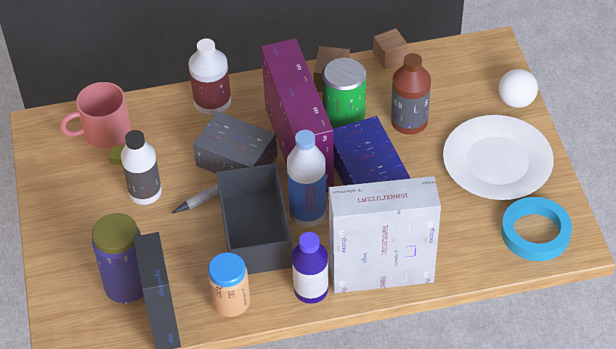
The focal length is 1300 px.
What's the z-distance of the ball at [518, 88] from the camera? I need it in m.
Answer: 2.21 m
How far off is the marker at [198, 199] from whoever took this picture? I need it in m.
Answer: 2.13 m
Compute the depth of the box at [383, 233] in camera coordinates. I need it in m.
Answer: 1.92 m
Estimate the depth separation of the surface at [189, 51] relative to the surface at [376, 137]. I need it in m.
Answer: 0.52 m
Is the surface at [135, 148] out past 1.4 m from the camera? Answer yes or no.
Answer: yes
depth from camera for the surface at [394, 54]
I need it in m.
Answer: 2.30 m
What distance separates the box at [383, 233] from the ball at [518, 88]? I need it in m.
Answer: 0.45 m
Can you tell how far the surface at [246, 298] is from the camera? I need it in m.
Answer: 1.99 m
